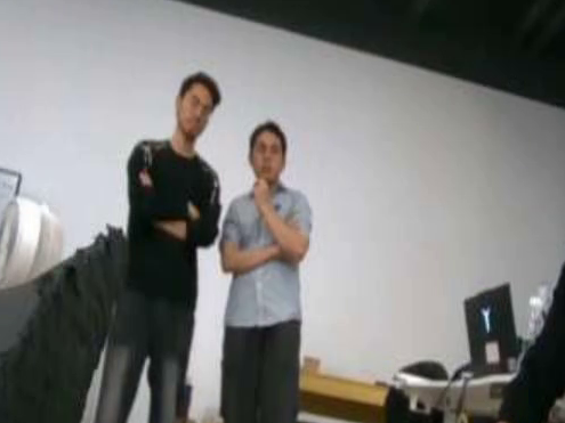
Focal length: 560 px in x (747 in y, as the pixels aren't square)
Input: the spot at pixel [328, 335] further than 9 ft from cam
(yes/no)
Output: Yes.
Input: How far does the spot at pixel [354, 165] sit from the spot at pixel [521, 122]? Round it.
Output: The actual distance between the spot at pixel [521, 122] and the spot at pixel [354, 165] is close to 5 ft.
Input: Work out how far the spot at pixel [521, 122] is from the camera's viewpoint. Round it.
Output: The spot at pixel [521, 122] appears at a camera distance of 17 ft.
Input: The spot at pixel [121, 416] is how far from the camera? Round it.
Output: From the lens, the spot at pixel [121, 416] is about 8 ft away.
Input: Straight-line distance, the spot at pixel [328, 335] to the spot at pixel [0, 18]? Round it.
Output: Straight-line distance, the spot at pixel [328, 335] to the spot at pixel [0, 18]: 12 ft.
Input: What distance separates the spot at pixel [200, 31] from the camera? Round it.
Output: The photo places the spot at pixel [200, 31] at a depth of 17 ft.
